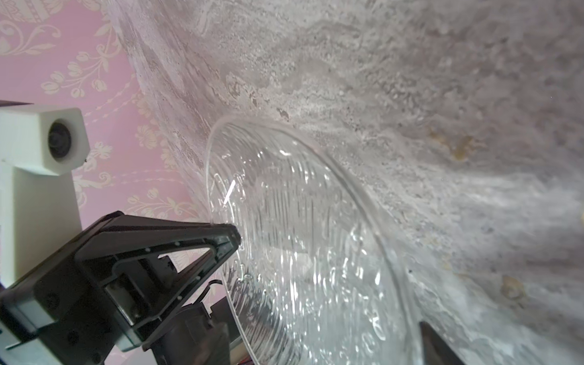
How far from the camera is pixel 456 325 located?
0.348ft

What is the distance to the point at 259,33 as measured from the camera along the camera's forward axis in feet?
0.47

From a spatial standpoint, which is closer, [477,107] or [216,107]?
[477,107]

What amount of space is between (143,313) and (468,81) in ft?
0.65

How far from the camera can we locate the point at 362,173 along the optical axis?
0.391 ft

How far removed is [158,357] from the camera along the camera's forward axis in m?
0.38

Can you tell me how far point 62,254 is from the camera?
0.530 ft

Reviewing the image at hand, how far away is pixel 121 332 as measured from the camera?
0.17m

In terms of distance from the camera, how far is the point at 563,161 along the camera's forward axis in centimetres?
5.7

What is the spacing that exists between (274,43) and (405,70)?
7.7cm

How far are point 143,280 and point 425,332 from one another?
164 millimetres

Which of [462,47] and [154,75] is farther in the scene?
[154,75]

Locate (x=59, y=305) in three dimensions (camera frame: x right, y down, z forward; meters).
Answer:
(-0.111, 0.056, 0.143)

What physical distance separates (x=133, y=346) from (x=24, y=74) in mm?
613

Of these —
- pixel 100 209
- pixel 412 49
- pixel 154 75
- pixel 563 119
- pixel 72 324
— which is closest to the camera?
pixel 563 119

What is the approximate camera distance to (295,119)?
0.15 meters

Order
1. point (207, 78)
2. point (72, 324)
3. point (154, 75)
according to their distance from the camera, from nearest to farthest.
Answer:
point (72, 324) < point (207, 78) < point (154, 75)

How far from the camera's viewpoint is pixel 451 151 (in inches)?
3.15

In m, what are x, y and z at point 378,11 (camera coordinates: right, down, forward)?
(0.028, -0.050, 0.083)

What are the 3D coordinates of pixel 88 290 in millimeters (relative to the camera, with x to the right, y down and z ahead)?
(-110, 55, 161)

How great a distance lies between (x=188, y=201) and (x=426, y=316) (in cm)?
67.1

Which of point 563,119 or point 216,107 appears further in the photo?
point 216,107

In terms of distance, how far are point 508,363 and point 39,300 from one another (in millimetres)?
200
